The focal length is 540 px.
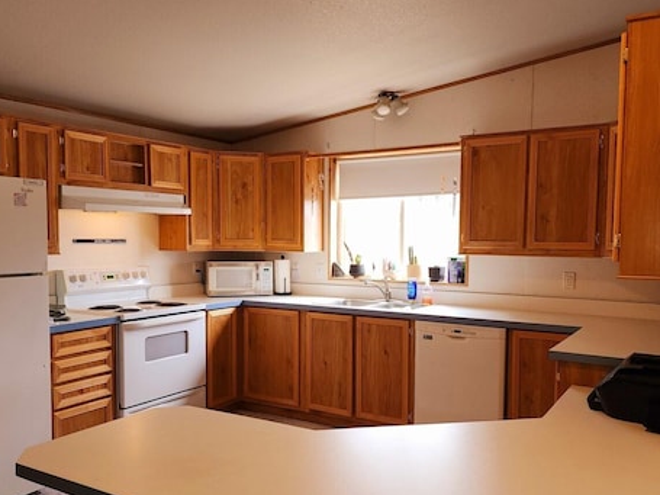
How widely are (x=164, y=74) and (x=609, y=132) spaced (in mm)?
2633

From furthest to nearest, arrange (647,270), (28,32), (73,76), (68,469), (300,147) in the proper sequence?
(300,147), (73,76), (28,32), (647,270), (68,469)

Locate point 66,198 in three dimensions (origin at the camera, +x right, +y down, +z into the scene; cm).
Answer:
(-166, -31, 339)

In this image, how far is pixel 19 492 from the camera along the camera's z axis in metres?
2.74

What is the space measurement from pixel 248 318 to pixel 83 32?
2.33m

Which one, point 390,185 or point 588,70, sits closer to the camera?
point 588,70

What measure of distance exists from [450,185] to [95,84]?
2.51 metres

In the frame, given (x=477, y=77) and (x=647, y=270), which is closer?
(x=647, y=270)

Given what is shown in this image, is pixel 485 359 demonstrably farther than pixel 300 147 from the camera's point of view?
No

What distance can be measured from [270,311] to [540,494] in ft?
10.5

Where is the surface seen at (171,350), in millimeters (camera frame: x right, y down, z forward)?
(-1100, 718, 3725)

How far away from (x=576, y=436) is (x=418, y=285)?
2.69m

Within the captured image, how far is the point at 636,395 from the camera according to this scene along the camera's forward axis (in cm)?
152

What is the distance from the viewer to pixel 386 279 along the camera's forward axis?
428cm

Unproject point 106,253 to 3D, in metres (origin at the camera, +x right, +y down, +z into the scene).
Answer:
(-1.64, 0.05, 3.96)

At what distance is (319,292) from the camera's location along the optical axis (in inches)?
182

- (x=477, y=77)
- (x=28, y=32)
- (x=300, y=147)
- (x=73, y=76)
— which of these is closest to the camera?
(x=28, y=32)

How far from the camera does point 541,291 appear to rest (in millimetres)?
3658

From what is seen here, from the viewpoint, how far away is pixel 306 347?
3.97 metres

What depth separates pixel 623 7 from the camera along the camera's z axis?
2823 mm

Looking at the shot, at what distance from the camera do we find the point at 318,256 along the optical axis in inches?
183

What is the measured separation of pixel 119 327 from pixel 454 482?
280cm

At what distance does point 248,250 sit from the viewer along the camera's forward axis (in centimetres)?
453
